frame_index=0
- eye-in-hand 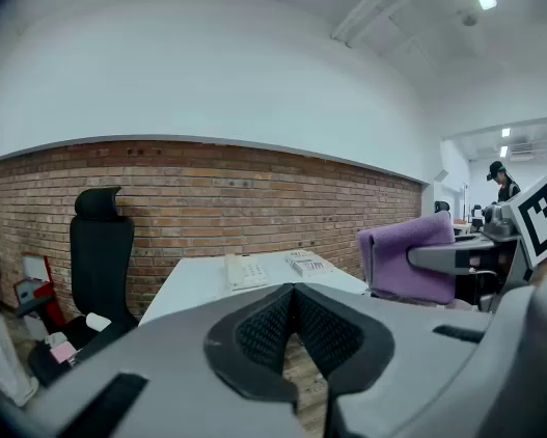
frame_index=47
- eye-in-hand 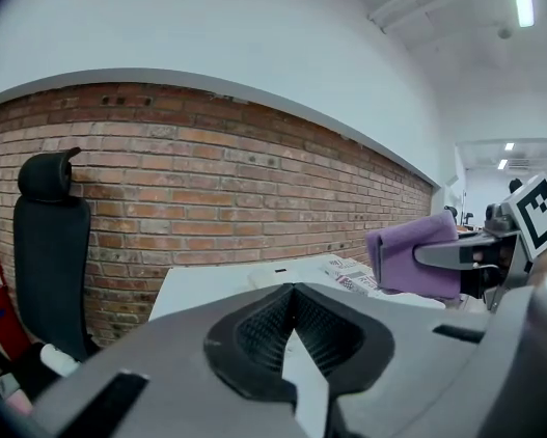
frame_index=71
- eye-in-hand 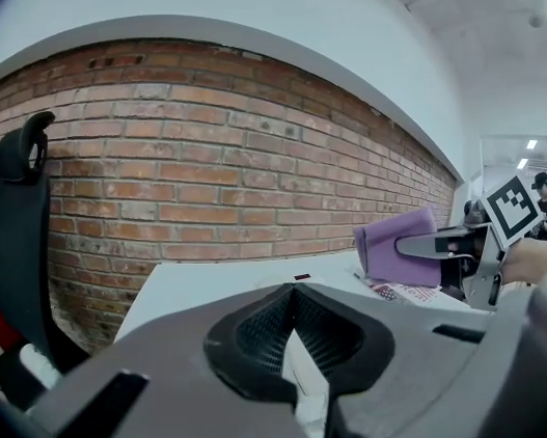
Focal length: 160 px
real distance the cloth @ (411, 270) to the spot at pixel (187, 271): 52cm
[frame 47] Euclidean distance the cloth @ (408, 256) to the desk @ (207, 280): 56cm
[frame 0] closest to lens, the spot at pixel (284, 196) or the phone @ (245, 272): The phone @ (245, 272)
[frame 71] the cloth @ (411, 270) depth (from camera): 18cm
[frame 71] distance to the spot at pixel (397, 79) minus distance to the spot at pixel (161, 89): 9cm
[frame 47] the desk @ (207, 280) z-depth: 52cm
